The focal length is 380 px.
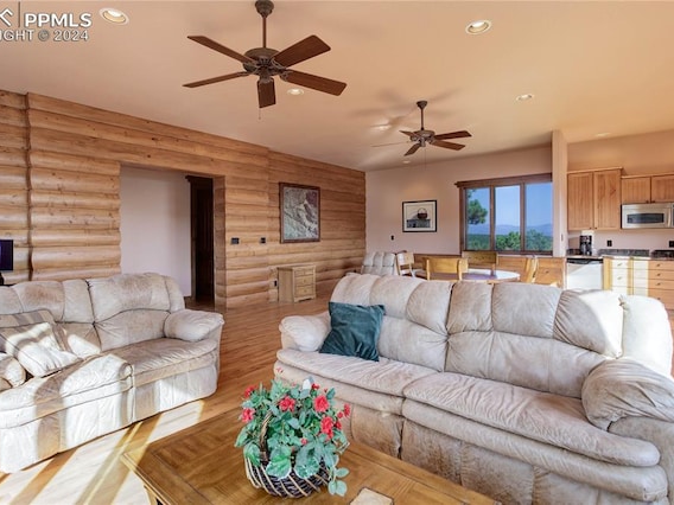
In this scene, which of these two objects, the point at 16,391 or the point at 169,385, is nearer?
the point at 16,391

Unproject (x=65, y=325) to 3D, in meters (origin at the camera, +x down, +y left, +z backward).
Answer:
(0.56, 2.08, -2.87)

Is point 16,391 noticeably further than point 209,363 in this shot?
No

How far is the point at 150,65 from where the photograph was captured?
3661mm

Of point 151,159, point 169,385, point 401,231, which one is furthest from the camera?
point 401,231

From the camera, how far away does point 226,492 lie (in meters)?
1.39

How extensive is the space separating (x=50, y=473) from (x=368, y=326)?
2126 mm

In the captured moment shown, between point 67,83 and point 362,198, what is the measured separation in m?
7.11

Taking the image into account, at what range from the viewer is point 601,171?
666 cm

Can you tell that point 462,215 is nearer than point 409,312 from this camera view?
No

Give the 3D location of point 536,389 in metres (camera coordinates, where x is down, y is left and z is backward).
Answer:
(0.79, -1.14, -2.24)

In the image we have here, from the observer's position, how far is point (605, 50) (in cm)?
358

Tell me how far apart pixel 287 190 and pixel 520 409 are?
6.64 metres

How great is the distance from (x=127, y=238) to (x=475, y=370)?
20.6 feet

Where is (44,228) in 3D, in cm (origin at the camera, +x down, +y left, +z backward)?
(-29, 344, -437)

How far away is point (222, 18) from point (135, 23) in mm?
684

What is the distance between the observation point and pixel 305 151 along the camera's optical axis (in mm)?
7677

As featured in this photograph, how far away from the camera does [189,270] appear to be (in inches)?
307

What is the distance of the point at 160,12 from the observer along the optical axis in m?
2.81

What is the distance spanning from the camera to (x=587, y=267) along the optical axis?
21.5 ft

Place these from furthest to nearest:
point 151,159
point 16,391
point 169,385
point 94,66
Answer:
point 151,159 → point 94,66 → point 169,385 → point 16,391

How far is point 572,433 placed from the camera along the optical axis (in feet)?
5.57

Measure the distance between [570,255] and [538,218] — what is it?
1.05 meters
